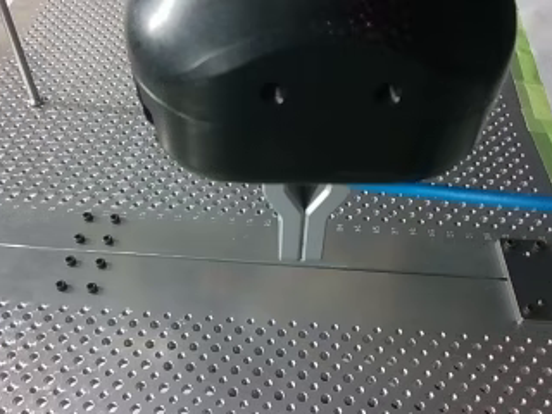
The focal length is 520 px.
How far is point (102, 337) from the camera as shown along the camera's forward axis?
47.8 centimetres

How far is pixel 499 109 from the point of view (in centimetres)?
73.0

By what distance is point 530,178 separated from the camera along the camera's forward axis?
0.642 metres

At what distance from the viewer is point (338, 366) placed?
47.1cm

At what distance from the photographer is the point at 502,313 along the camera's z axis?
0.515 metres

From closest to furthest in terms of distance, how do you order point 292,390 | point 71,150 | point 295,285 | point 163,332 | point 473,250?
point 292,390 → point 163,332 → point 295,285 → point 473,250 → point 71,150

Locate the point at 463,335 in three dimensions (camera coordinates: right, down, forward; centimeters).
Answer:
(17.7, 12.2, 49.8)

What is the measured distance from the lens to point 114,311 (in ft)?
1.629

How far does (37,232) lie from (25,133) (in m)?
0.169

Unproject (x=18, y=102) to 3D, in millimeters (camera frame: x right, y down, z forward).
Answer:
(-344, -139, 699)

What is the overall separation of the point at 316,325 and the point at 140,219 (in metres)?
0.225

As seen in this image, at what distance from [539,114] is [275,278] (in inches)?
17.78

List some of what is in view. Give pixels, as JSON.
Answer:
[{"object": "blue cable", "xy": [495, 200]}]

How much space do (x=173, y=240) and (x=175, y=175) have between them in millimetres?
100

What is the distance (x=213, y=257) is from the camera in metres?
0.543

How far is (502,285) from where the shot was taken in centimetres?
53.7

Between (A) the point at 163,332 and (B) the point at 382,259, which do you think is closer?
(A) the point at 163,332

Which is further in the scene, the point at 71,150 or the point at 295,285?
the point at 71,150
